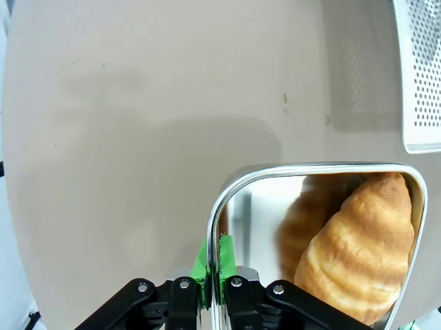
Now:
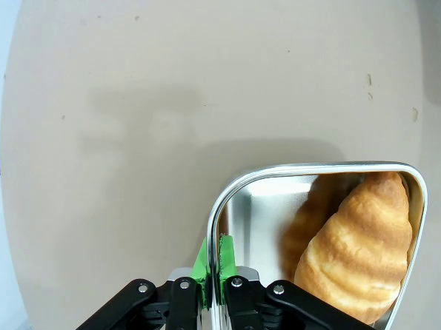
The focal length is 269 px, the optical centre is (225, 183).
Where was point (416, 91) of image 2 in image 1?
[328, 101]
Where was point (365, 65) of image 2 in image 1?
[281, 87]
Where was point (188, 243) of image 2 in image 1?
[155, 229]
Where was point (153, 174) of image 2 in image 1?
[125, 182]
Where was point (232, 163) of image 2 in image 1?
[181, 171]
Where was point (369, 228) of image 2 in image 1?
moved
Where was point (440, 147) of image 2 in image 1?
[353, 143]
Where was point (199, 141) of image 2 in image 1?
[156, 157]
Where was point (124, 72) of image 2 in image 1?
[98, 109]
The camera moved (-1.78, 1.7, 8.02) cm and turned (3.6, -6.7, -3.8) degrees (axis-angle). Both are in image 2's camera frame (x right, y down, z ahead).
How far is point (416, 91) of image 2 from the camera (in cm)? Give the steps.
Match in image 1: (328, 101)
Lens distortion: too large to triangulate
Depth ≈ 19.2 cm
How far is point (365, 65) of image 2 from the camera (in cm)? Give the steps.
Match in image 1: (281, 87)
Lens distortion: too large to triangulate
Depth ≈ 18.6 cm
